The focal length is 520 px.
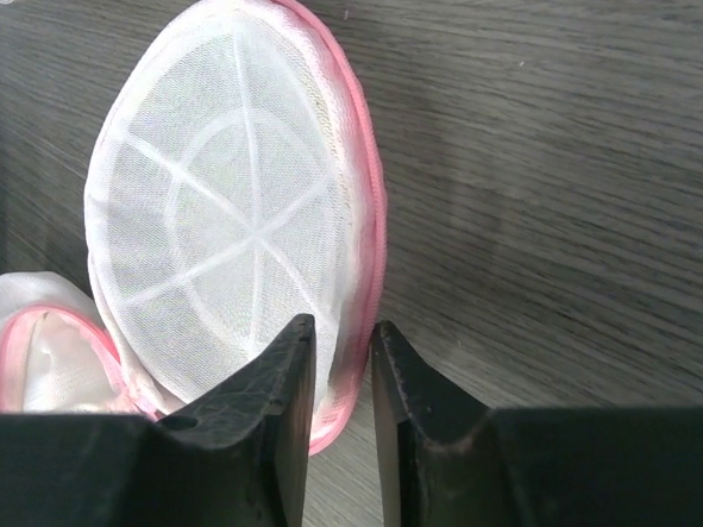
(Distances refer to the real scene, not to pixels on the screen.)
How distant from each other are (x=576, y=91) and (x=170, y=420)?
0.371 ft

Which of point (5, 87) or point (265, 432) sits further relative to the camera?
point (5, 87)

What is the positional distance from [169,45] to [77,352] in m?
0.145

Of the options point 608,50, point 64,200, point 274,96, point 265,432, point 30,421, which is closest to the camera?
point 30,421

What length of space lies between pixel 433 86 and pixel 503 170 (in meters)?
0.031

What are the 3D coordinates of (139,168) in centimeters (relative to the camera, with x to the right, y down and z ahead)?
(-8.2, -3.7, 19.9)

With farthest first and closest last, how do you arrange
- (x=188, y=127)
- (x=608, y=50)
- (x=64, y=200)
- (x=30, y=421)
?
(x=64, y=200)
(x=188, y=127)
(x=608, y=50)
(x=30, y=421)

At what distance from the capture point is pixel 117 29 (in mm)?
228

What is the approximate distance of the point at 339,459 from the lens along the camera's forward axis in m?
0.192

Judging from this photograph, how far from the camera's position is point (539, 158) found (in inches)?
5.12

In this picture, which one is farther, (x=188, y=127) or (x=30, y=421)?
(x=188, y=127)

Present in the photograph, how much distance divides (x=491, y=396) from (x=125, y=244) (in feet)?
0.493

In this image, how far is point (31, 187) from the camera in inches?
12.20

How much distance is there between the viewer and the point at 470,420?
0.076 metres

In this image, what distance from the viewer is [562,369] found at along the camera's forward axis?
0.446 ft

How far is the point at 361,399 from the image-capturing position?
0.181 metres

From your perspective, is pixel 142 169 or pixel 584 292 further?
pixel 142 169

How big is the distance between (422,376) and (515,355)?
55 millimetres

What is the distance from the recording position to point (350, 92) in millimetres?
137

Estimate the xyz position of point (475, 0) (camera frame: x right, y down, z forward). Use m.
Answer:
(0.032, -0.068, 0.133)

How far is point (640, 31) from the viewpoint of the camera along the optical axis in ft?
0.369

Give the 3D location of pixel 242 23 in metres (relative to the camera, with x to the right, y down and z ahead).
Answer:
(-0.033, -0.072, 0.154)

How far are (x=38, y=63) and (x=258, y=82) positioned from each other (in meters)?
0.191
